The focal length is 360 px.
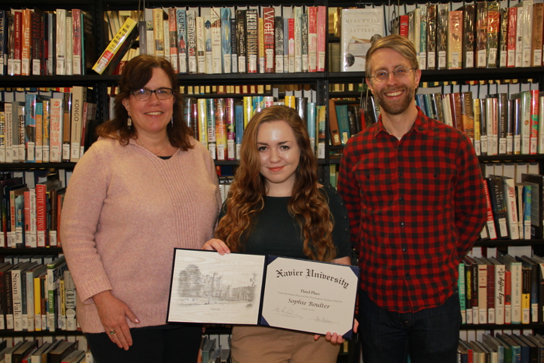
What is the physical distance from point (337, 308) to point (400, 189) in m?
0.66

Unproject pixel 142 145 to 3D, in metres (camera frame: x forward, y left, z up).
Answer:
(1.64, 0.58, 0.16)

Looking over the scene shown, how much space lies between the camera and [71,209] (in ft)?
4.75

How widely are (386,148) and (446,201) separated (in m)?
0.37

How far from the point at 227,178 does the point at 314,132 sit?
0.69 m

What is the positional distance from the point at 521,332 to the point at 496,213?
39.5 inches

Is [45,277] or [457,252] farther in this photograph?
[45,277]

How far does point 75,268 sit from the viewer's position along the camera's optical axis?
1440 millimetres

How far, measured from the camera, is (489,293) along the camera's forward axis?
2355 mm

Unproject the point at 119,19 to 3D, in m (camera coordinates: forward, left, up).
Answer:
(2.66, 1.11, 1.18)

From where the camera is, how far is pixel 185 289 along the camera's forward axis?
141 centimetres

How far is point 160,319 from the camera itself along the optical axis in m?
1.52

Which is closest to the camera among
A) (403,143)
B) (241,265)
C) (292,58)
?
(241,265)

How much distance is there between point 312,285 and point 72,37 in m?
2.10

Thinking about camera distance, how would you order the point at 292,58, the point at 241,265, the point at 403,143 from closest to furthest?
1. the point at 241,265
2. the point at 403,143
3. the point at 292,58

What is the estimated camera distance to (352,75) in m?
2.31

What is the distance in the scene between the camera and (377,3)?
255cm

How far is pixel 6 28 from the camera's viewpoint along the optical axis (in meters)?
2.25

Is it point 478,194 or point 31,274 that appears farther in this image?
point 31,274

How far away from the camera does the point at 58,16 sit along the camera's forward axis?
7.44ft

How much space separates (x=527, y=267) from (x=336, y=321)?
5.59ft

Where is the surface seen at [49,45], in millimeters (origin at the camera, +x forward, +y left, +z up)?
(2301, 1406, 863)

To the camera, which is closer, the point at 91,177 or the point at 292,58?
the point at 91,177
